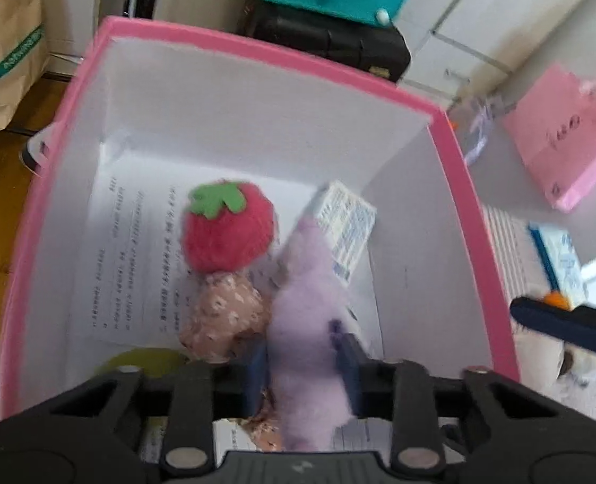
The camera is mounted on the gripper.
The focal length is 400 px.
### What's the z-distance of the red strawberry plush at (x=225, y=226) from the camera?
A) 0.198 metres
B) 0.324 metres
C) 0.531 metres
A

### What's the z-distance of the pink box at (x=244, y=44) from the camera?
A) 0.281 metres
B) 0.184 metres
B

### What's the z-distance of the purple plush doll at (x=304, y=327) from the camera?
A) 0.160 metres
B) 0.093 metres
A

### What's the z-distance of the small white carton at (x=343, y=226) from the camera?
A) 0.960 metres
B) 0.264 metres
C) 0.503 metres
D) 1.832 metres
B

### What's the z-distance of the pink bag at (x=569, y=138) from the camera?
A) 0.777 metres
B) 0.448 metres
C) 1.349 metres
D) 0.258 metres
A

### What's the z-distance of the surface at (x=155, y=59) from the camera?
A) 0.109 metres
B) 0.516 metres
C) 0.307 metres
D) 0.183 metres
D

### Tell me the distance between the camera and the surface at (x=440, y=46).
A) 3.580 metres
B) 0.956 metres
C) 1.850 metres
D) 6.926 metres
B

